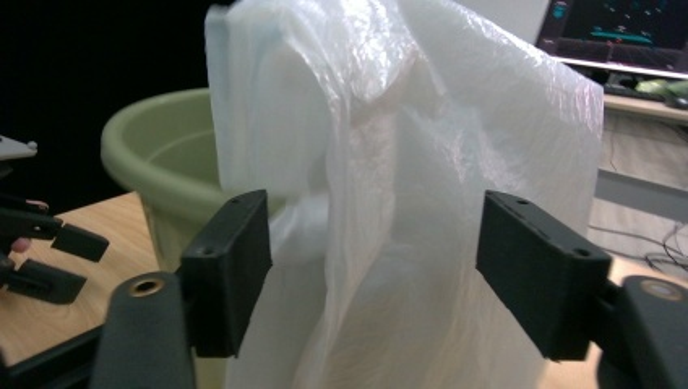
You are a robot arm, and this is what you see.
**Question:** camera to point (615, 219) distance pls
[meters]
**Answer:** 2.043 meters

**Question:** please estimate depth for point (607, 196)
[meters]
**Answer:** 1.633 meters

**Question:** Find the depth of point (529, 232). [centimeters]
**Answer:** 8.0 centimeters

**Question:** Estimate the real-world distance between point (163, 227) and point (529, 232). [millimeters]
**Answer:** 138 millimeters

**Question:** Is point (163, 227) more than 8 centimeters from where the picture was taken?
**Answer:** yes

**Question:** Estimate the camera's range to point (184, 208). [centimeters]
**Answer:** 12.5 centimeters

